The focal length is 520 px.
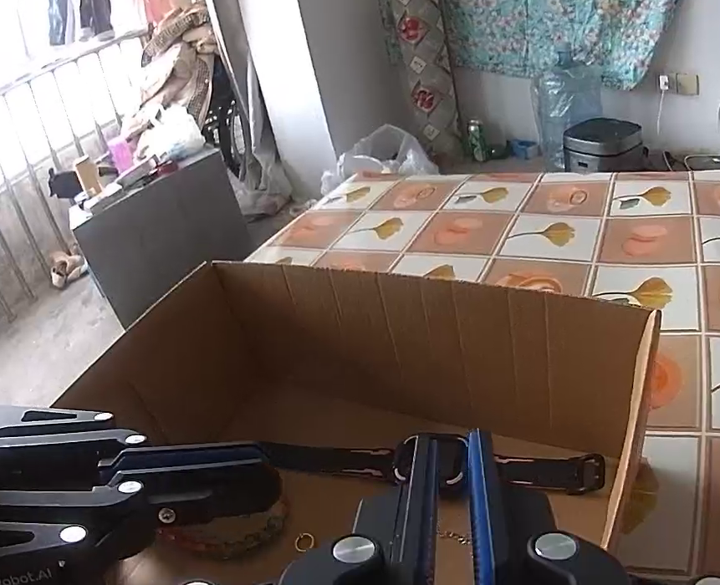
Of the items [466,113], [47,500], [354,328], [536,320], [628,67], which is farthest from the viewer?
[466,113]

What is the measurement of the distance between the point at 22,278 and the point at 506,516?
2.722 m

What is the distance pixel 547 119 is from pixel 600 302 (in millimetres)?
1802

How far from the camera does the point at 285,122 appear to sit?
1945mm

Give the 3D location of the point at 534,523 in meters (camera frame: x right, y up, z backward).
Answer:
(0.031, -0.042, -0.083)

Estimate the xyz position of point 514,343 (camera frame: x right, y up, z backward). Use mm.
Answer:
(81, -26, -260)

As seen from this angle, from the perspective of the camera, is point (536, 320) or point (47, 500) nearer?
point (47, 500)

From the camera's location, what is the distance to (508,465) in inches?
11.03

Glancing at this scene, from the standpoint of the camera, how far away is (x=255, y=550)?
0.281 metres

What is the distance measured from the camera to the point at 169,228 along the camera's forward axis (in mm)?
1595

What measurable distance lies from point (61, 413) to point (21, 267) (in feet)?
8.377

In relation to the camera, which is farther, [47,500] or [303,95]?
[303,95]

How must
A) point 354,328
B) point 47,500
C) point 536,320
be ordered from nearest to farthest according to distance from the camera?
point 47,500 < point 536,320 < point 354,328

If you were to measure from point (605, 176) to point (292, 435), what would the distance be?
497 millimetres

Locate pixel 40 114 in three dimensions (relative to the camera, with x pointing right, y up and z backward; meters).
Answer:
(-1.647, 0.900, -2.126)

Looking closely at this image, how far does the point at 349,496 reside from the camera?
11.75 inches

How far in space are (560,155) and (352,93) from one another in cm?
84.9

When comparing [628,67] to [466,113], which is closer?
[628,67]

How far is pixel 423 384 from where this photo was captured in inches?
12.47

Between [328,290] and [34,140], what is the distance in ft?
8.415

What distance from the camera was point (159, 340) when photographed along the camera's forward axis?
33.5 cm

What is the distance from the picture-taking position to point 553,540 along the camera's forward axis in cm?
7.4

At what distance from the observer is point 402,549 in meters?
0.079
